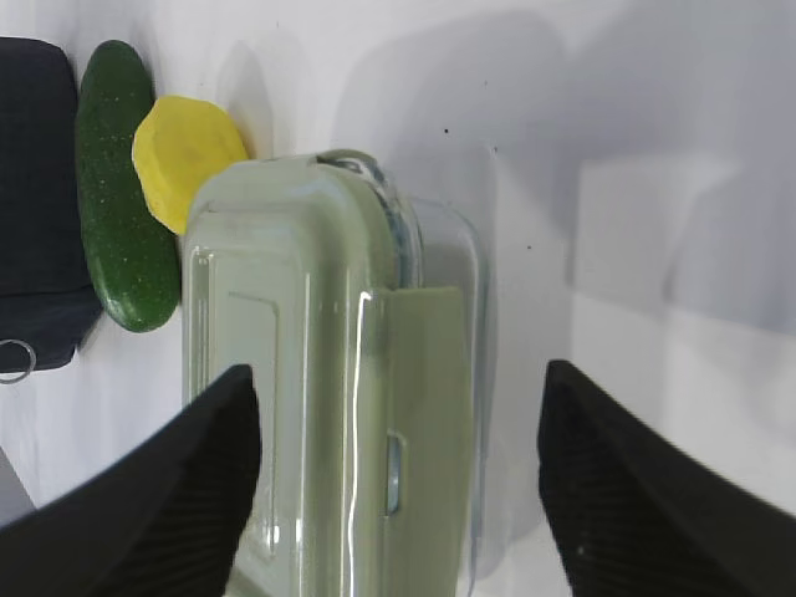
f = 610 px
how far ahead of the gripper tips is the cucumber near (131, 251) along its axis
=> The cucumber near (131, 251) is 210 millimetres ahead.
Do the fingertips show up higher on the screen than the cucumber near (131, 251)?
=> No.
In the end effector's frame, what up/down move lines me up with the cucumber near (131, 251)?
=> The gripper should go 51 millimetres down.
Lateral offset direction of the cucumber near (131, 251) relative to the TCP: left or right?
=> Easy: left.
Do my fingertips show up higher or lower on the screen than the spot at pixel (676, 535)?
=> The fingertips are higher in the photo.
